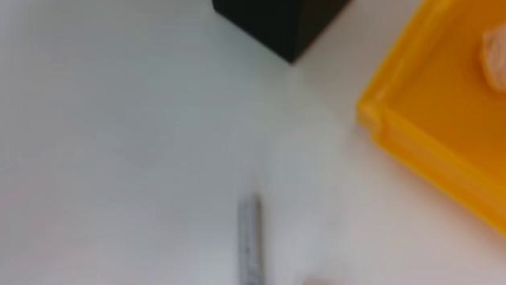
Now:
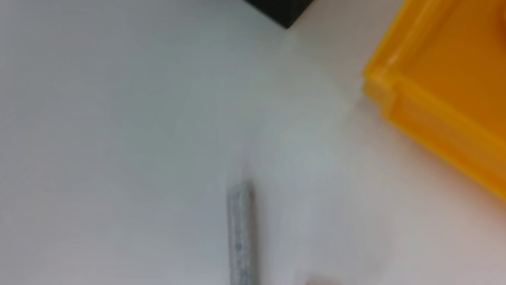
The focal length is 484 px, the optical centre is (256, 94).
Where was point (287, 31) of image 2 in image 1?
[292, 66]
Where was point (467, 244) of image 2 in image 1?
[441, 253]
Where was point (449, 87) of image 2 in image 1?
[429, 119]
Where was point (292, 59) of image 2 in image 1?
[295, 90]
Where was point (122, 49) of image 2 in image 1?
[149, 77]
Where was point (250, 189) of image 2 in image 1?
[258, 201]
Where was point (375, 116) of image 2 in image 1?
[366, 141]
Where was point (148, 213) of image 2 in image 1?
[169, 220]
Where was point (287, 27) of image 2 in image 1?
[291, 62]
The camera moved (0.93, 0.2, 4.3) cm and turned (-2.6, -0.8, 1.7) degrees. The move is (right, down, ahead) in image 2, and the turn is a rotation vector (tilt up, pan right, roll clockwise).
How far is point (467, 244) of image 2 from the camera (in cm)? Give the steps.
In image 1: (441, 253)
Lens distortion: small
Corrected for the turn = (441, 253) rotated by (2.6, 0.8, -1.7) degrees = (451, 224)
Shift in y = 224 - 244 = -20 px
Pixels from centre = 224 - 94 = 130 px
Depth = (focal length * move down - pixels from centre * move ahead) / shift = (484 * 0.2 - 130 * 4.3) / (-20) = (96.8 - 559) / (-20) = -462.2 / (-20) = 23.1 cm
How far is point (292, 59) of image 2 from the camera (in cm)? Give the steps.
In image 1: (295, 90)
Lens distortion: small
Corrected for the turn = (295, 90) rotated by (2.6, 0.8, -1.7) degrees = (301, 67)
Shift in x = 301 - 292 = 9 px, too small to triangulate
Estimated depth ~ 27.0 cm
